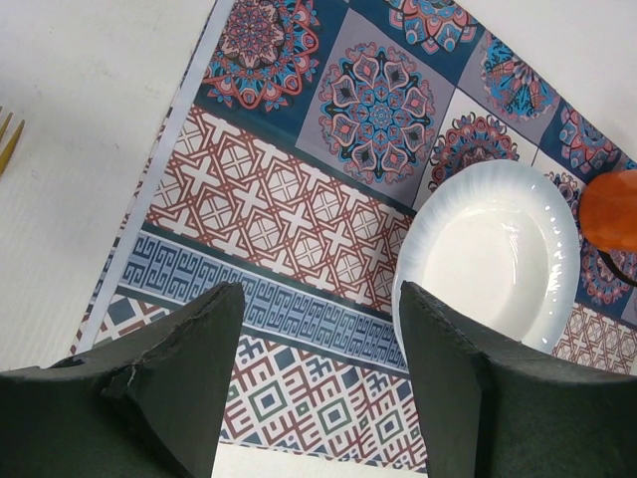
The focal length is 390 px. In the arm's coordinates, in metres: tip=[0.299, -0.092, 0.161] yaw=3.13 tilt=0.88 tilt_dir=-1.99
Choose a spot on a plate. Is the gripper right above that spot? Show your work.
Plate: pixel (488, 259)
Going straight down, the gripper lands at: (234, 251)
Offset right in the picture: about 0.231 m
Offset up in the picture: about -0.016 m
Picture right, in the arm's axes = (cos(yaw), sin(yaw)) = (cos(3.13), sin(3.13)) = (-1.000, 0.012)
Picture up, in the arm's axes = (-sin(yaw), cos(yaw)) = (-0.012, -1.000)
Move = offset right * picture right + offset up * picture up = 0.231 * (-1.000, 0.012) + (-0.016) * (-0.012, -1.000) = (-0.231, 0.019) m
Goal = tip + move = (0.299, -0.092) + (-0.231, 0.019) = (0.068, -0.073) m
Length of the move = sqrt((-0.231)^2 + 0.019^2) = 0.232 m
Lined up (within 0.02 m)? 0.232 >= 0.02, so no
